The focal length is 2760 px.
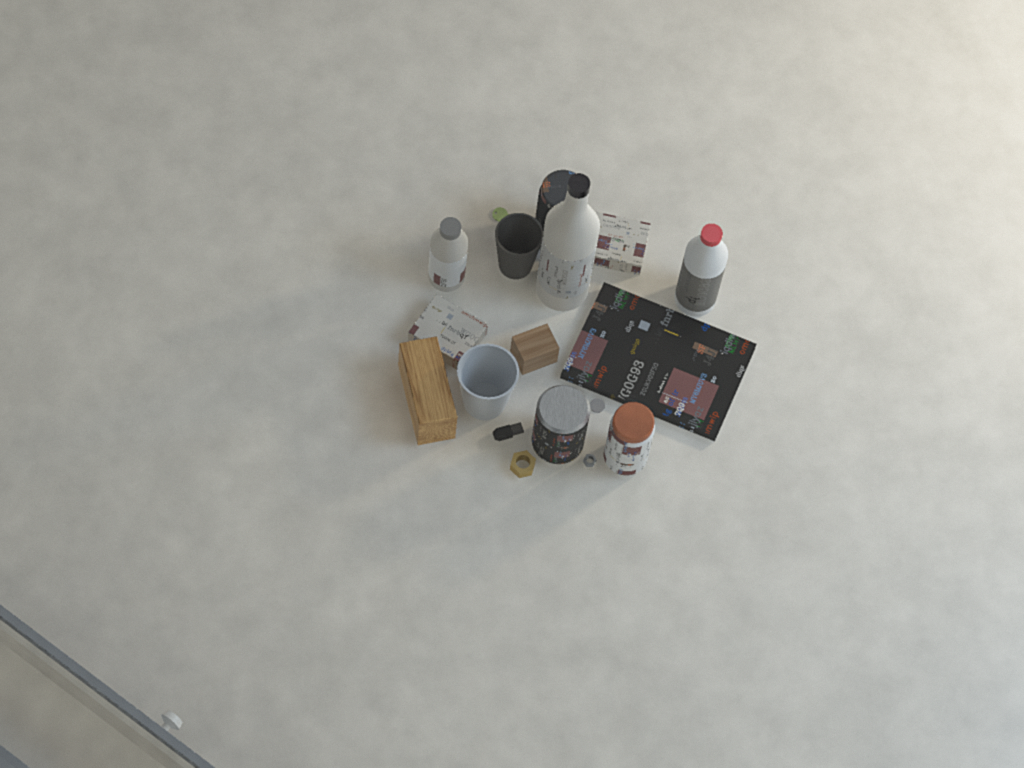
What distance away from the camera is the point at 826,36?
4.188 meters

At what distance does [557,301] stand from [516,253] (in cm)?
10.8

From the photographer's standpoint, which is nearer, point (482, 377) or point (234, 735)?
point (234, 735)

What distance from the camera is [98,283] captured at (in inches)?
154.67

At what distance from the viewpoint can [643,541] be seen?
3805mm

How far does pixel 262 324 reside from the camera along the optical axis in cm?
391.6

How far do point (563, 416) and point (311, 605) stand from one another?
0.427 m

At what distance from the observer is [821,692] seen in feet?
12.219

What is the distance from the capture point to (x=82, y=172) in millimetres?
4006

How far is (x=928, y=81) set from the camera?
416.4 centimetres

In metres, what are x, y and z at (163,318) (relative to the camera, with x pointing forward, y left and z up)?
(3.911, 0.494, 0.093)

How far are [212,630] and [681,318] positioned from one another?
31.77 inches

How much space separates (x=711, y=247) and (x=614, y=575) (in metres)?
0.472

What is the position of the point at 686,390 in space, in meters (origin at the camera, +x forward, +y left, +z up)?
(3.895, -0.246, -0.009)

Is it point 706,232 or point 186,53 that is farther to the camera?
point 186,53

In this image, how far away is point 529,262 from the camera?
392.4 centimetres
